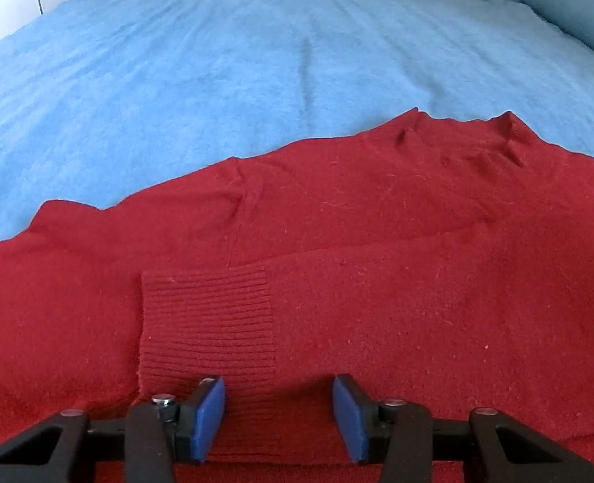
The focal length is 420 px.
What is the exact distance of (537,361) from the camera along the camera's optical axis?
14.7cm

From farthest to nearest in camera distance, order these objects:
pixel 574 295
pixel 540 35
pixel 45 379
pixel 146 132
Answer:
pixel 540 35 → pixel 146 132 → pixel 574 295 → pixel 45 379

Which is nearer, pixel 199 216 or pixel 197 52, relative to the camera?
pixel 199 216

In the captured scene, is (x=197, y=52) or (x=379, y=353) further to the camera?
(x=197, y=52)

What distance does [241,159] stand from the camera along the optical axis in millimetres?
249

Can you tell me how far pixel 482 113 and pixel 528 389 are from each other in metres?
0.264

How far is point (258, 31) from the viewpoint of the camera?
477 millimetres

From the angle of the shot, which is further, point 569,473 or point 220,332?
point 220,332

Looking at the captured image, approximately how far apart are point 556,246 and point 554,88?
33.3cm

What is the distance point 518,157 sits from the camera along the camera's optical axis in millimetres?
266

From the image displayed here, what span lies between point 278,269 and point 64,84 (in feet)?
1.185

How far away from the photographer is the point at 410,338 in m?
0.157

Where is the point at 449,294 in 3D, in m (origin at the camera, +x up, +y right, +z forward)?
(-0.022, 0.067, 0.172)

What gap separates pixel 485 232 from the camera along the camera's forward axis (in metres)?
0.199

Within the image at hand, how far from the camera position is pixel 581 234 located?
201 millimetres

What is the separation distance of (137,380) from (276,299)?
6.5cm

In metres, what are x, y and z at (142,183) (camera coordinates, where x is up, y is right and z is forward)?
(0.037, -0.093, 0.238)

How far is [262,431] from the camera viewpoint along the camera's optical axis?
13.0cm

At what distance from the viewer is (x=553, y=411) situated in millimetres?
131

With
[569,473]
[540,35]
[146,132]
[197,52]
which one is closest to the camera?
[569,473]

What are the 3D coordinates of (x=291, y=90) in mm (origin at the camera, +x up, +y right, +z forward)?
(128, -4, 337)

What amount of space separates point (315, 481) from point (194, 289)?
9.3 cm

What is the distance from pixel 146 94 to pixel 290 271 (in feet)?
0.824
